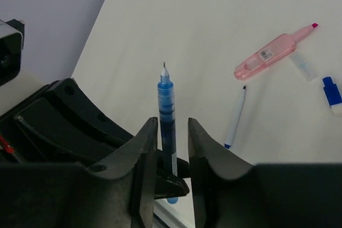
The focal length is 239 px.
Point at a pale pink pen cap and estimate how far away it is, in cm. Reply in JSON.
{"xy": [304, 67], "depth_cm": 28.6}
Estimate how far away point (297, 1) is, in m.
0.316
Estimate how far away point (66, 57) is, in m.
0.648
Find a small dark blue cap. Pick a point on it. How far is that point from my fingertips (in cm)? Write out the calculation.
Where the fingertips would meet: at (172, 124), depth ≈ 14.9 cm
Small dark blue cap: at (333, 95), depth ≈ 25.3 cm
Ahead = object depth - fingertip depth = 25.3 - 14.9 = 10.4 cm
Right of the fingertips ≈ 17.1 cm
Down from the fingertips ≈ -1.7 cm
Distance = √(ahead² + right² + down²) = √(10.4² + 17.1² + (-1.7)²) = 20.1 cm
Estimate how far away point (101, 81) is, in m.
0.544
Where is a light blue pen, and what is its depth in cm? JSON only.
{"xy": [235, 117], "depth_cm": 32.3}
